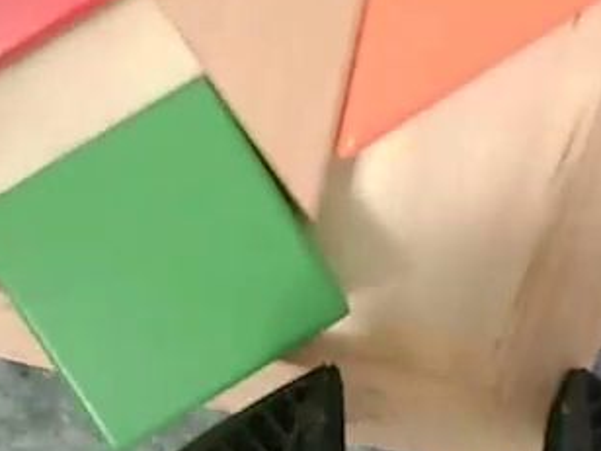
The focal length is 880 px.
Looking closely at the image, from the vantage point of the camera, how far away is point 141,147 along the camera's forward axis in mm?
114

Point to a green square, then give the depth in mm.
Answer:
(155, 258), 116 mm

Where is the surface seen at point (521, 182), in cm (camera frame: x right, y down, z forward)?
(3.1, -0.6, 12.1)

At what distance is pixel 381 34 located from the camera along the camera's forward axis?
10.9 cm

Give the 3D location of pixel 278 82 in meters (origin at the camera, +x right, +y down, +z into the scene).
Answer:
(-0.003, -0.018, 0.112)

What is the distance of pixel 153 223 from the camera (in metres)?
0.12

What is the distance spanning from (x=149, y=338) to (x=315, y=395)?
23 millimetres

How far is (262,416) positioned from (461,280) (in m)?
0.04

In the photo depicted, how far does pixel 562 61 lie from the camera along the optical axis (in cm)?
11.6

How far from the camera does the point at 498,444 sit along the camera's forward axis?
0.424 ft

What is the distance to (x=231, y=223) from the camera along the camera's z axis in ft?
0.38

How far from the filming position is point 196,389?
0.387ft

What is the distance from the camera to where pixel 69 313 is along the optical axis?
0.12 meters

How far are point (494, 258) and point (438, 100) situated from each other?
0.03 metres
